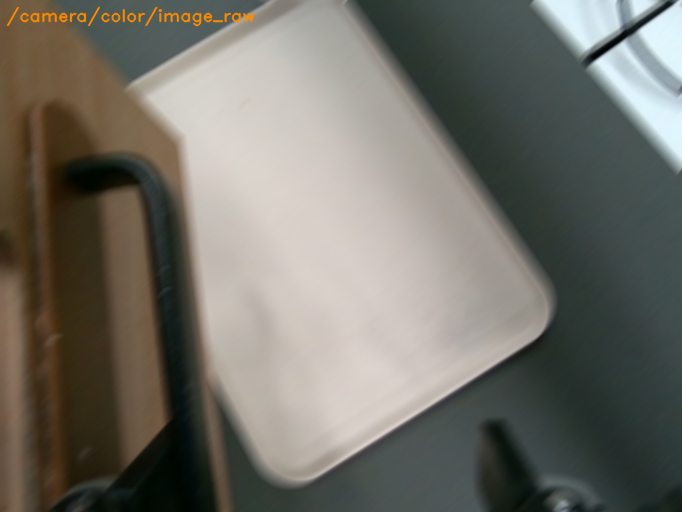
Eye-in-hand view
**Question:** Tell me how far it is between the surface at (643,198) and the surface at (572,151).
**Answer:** 7.2 centimeters

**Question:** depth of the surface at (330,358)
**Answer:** 40.1 centimeters

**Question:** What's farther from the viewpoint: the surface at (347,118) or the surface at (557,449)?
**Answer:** the surface at (347,118)

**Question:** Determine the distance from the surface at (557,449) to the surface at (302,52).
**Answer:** 41.2 centimeters

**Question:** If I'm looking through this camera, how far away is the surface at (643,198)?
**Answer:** 40.3 centimeters

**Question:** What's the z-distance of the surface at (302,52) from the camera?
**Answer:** 45.8 centimeters

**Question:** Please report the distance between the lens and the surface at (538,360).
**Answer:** 38.6 centimeters

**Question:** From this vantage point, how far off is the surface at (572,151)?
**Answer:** 41.6 centimeters

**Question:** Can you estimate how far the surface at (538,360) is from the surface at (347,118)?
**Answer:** 26.7 centimeters

